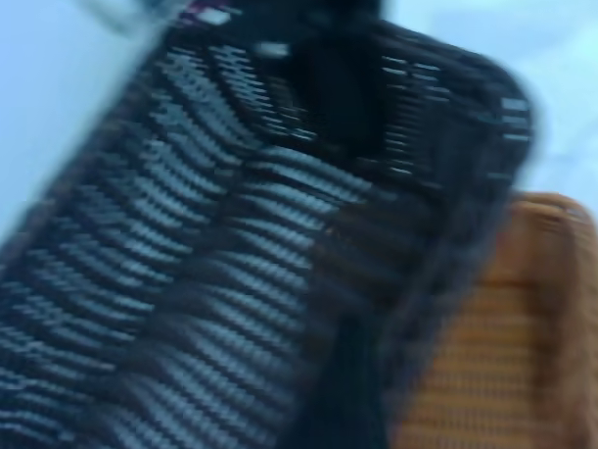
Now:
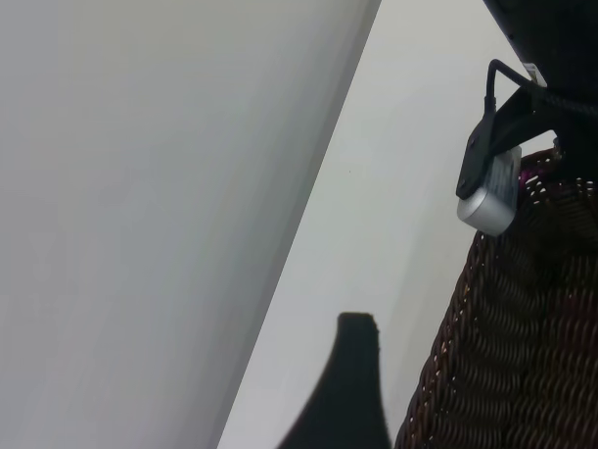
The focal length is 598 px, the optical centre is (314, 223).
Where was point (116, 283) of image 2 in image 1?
out of view
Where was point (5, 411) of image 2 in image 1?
out of view
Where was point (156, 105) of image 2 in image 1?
out of view
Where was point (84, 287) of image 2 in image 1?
out of view
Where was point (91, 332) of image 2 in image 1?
out of view
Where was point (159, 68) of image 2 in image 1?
out of view
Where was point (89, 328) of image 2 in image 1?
out of view
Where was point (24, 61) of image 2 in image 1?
out of view
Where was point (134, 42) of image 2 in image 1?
out of view
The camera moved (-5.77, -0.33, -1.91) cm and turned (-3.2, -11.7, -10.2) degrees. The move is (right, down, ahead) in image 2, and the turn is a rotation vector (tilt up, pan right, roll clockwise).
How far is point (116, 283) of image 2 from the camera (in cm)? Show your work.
Match in image 1: out of view, so can't triangulate
Depth by eye ≈ 61.2 cm
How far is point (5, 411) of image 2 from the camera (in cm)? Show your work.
Match in image 1: out of view, so can't triangulate
Depth by eye ≈ 54.0 cm
